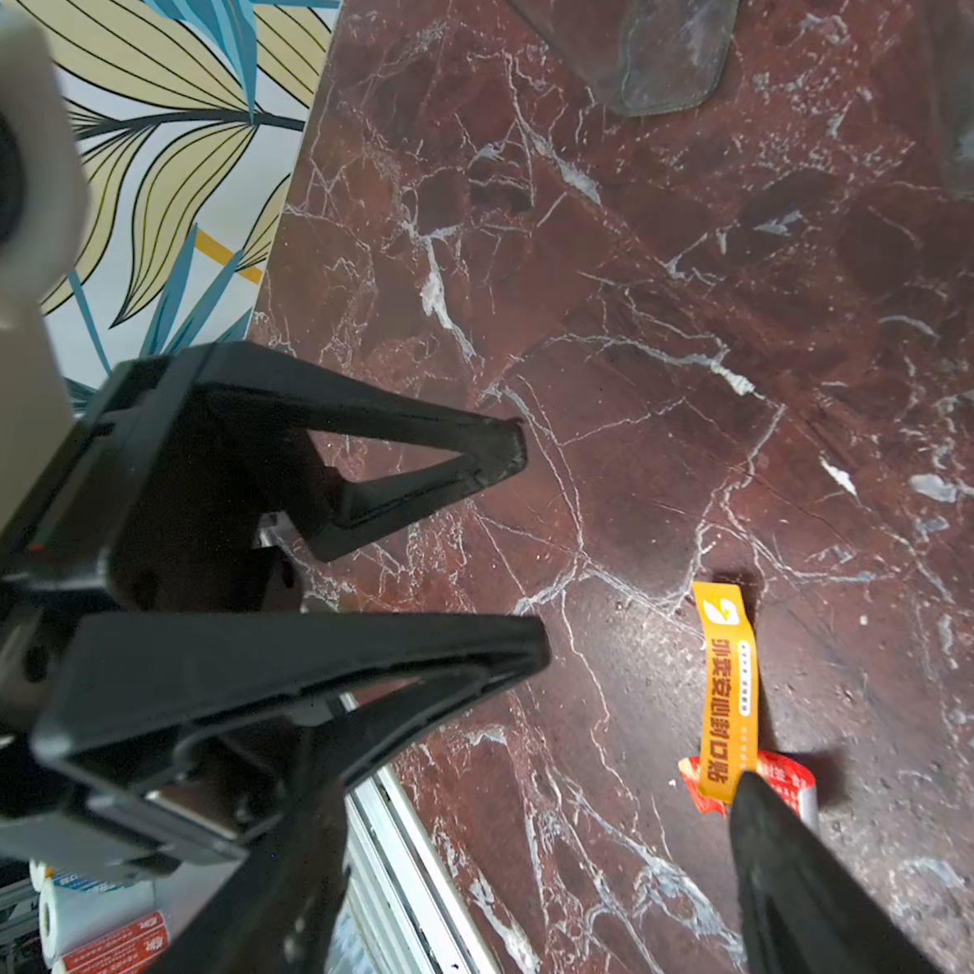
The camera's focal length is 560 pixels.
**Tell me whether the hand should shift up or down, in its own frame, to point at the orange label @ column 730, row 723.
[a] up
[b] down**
b

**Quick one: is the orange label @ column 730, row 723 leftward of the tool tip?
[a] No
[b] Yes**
a

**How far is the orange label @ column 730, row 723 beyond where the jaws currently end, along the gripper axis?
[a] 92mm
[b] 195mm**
a

